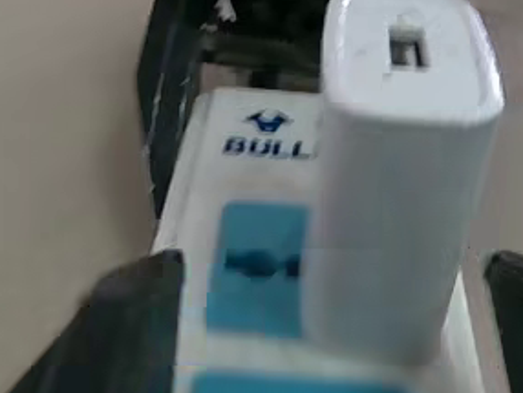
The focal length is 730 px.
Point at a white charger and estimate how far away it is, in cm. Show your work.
Pixel: (399, 165)
Opposite edges: (317, 168), (481, 183)
Apparent size = sqrt((481 - 317)^2 + (183 - 168)^2) = 165 px
True size ≈ 2.2 cm
Distance = focal length * true size / apparent size = 730 * 2.2 / 165 = 9.7 cm
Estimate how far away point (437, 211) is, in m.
0.099
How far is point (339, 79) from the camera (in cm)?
9.9
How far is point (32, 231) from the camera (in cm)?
19.5
